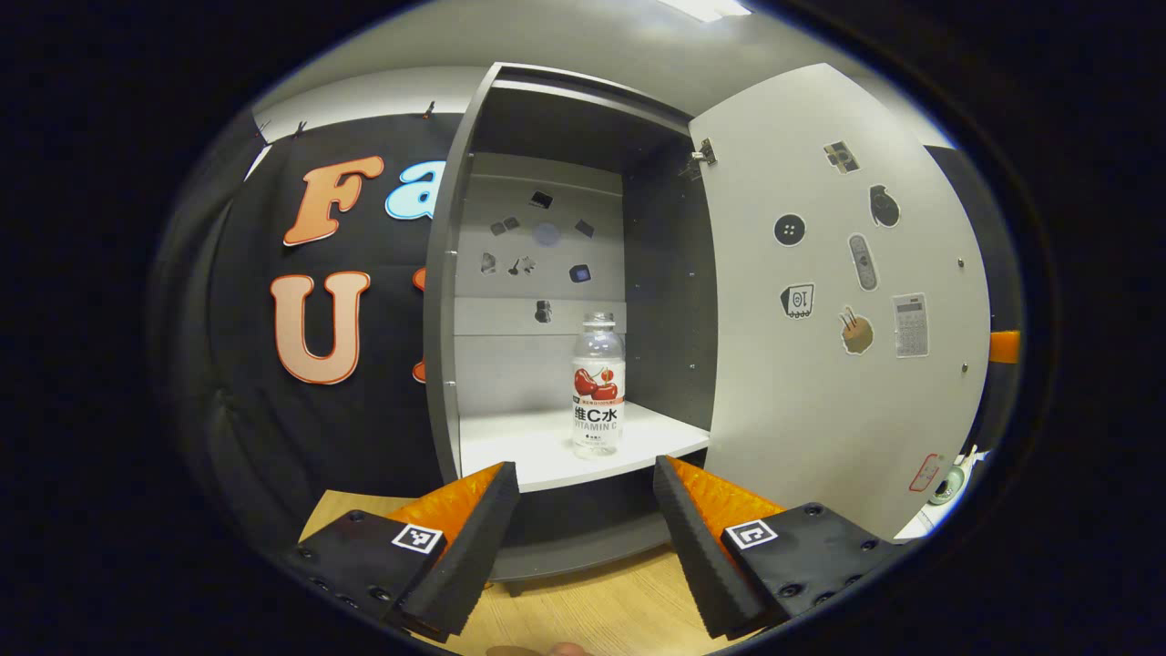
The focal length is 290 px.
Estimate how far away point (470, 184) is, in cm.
50.2
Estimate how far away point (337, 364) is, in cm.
50.4
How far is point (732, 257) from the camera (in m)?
0.35
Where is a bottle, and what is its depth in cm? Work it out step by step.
Position in the image: (597, 361)
Edge pixels: (572, 385), (624, 385)
Apparent size = 624 - 572 = 52 px
Physical size: about 5.9 cm
Distance = focal length * physical size / apparent size = 290 * 5.9 / 52 = 32.9 cm
